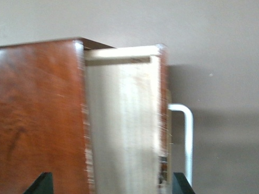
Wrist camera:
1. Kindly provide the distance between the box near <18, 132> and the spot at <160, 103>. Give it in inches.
8.0 inches
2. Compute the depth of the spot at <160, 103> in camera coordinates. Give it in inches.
10.4 inches
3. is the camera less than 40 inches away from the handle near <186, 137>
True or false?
True
